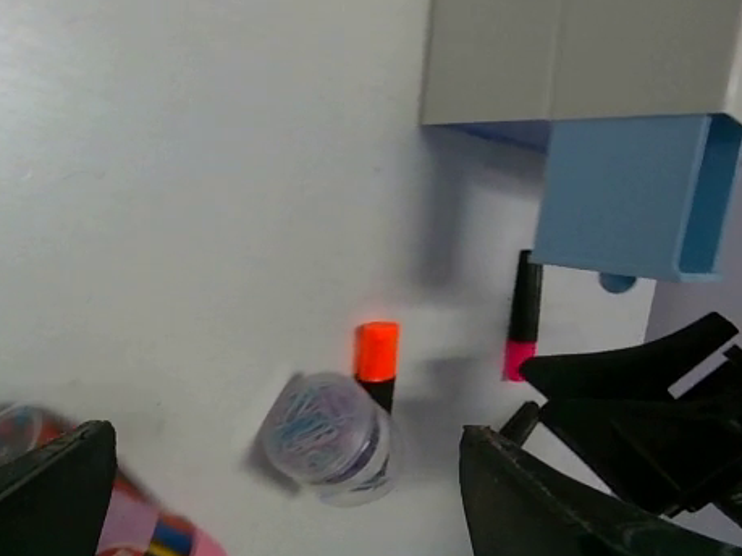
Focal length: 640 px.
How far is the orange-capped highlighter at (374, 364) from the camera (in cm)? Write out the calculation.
Real size ≈ 2.4 cm
Endpoints: (356, 363), (395, 367)
Size in pixels = √((395 - 356)² + (367 - 363)²) = 39 px
Depth = focal length · real size / size in pixels = 640 · 2.4 / 39 = 39.4 cm
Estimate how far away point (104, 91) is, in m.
0.24
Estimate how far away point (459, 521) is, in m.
0.52
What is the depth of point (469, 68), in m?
0.35
